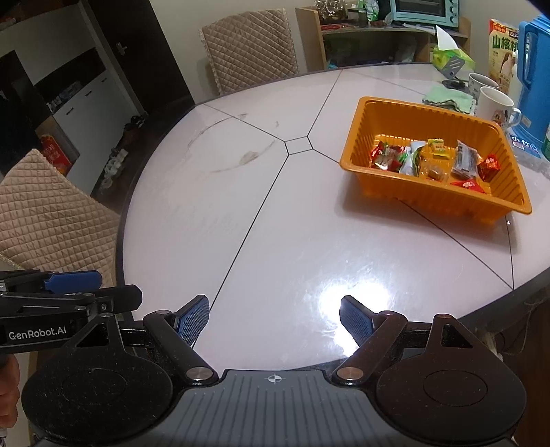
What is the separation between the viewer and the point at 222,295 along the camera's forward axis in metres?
0.31

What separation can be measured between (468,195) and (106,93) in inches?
122.87

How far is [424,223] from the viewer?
0.30m

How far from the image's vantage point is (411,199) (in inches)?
12.22

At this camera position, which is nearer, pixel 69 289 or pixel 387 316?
pixel 387 316

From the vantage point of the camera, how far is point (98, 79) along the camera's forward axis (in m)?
1.87

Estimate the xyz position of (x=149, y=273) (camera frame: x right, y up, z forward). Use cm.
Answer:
(-19.2, -5.5, 36.1)

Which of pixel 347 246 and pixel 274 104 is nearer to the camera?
pixel 347 246

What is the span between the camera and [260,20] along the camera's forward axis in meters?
0.89

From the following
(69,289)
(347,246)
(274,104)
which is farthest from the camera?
(274,104)

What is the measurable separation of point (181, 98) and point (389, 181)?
121.28 inches

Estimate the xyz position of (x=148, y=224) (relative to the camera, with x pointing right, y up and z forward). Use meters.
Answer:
(-0.226, 0.023, 0.422)

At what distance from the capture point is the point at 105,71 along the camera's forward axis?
196.6cm

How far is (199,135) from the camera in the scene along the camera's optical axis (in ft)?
1.83

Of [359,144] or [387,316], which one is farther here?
[359,144]

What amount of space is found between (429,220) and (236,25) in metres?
1.22

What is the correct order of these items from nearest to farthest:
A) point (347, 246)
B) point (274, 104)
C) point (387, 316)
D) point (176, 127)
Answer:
point (387, 316) → point (347, 246) → point (274, 104) → point (176, 127)

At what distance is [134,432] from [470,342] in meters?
0.09

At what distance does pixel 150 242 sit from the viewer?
39.7 cm

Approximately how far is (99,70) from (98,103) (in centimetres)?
49.8

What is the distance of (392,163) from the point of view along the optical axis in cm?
33.1

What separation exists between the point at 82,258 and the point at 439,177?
1107 millimetres

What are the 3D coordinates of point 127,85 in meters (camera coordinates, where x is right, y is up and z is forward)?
(-1.773, 1.840, 2.326)
